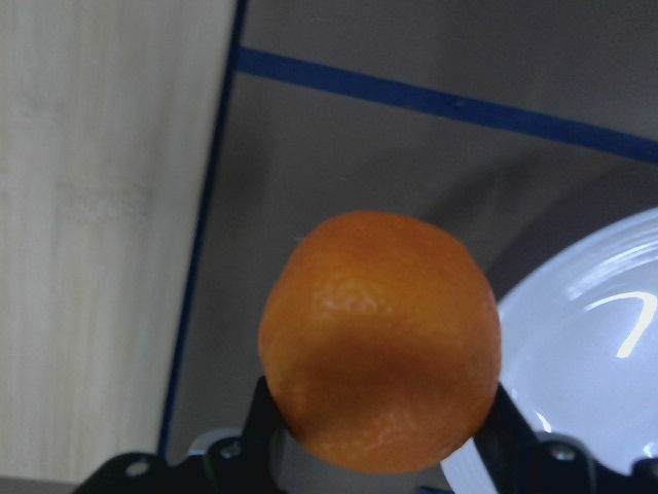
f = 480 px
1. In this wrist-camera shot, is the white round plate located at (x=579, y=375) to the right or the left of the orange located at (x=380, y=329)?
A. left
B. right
B. right
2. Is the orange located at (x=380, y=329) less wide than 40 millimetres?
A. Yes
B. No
B. No
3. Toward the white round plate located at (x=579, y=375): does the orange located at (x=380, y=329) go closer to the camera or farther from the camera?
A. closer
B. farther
B. farther
